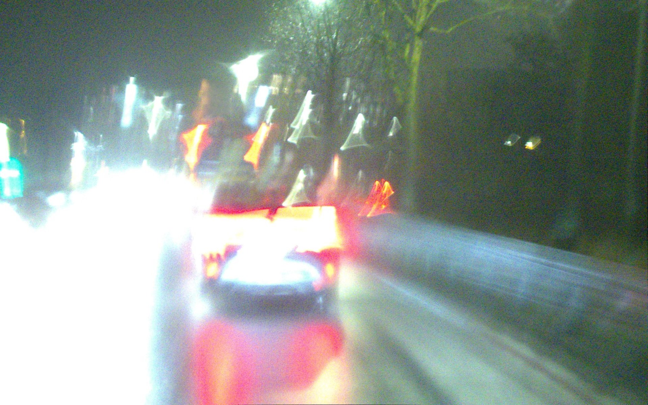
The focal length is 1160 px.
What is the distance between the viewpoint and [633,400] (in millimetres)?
7847

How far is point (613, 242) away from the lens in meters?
25.8

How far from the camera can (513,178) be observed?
4145 centimetres

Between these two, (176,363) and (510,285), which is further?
(510,285)

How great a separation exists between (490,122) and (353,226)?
30372 millimetres

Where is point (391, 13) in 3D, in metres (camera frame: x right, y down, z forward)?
(1.64, -4.31, 27.18)

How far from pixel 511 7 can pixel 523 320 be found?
14.7 meters

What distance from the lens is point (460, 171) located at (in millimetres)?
45239

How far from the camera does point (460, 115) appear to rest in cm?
4564

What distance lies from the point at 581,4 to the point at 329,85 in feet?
79.8

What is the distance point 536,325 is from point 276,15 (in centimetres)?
2802

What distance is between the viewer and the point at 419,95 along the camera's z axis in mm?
26422

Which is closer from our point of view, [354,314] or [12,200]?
[354,314]

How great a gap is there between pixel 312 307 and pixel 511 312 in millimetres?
2253

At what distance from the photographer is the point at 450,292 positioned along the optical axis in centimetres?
1563

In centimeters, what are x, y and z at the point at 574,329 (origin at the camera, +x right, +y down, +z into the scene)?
(251, 130, 1152)

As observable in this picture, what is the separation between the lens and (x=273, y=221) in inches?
520

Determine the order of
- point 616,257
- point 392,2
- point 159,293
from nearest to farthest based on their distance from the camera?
point 159,293, point 616,257, point 392,2

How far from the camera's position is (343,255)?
13.3 meters

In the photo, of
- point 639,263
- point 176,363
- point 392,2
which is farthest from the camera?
point 392,2

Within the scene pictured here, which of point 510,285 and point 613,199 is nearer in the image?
point 510,285

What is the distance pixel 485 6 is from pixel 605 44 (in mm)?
9695

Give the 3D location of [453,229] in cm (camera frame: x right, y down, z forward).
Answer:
(461, 109, 4045)
